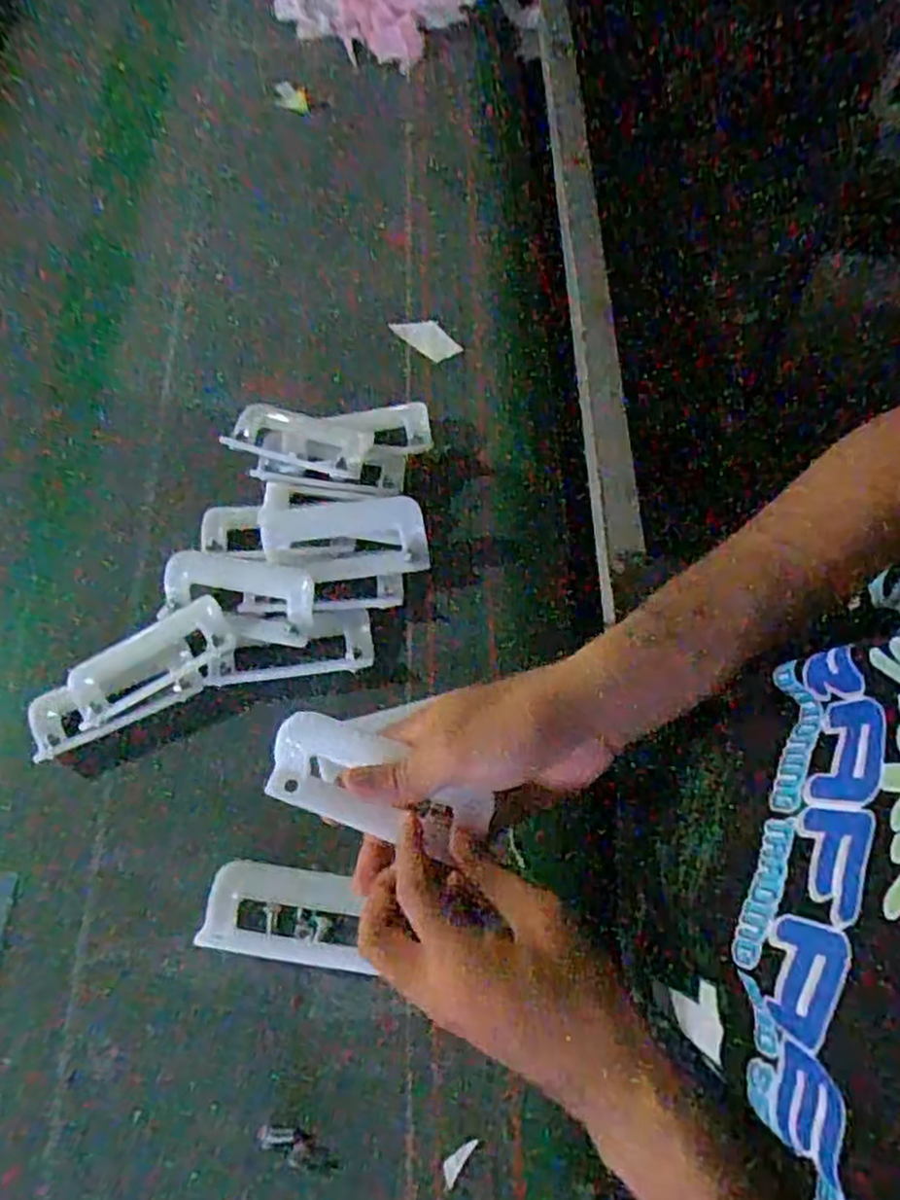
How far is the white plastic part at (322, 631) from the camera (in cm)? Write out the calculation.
Edges: (215, 668), (374, 650)
Actual size ≈ 11.8 cm
Size in pixels = √((374 - 215)² + (668 - 650)²) = 160 px
Focal length ≈ 760 px
Distance = focal length × actual size / size in pixels = 760 × 11.8 / 160 = 56.0 cm
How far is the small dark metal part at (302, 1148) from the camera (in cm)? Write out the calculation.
Edges: (262, 1127), (334, 1169)
Actual size ≈ 5.0 cm
Size in pixels = √((334 - 262)² + (1169 - 1127)²) = 83 px
Distance = focal length × actual size / size in pixels = 760 × 5.0 / 83 = 45.8 cm
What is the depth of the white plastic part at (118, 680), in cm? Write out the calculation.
Edges: (31, 738), (230, 631)
Actual size ≈ 16.5 cm
Size in pixels = √((230 - 31)² + (738 - 631)²) = 226 px
Distance = focal length × actual size / size in pixels = 760 × 16.5 / 226 = 55.5 cm
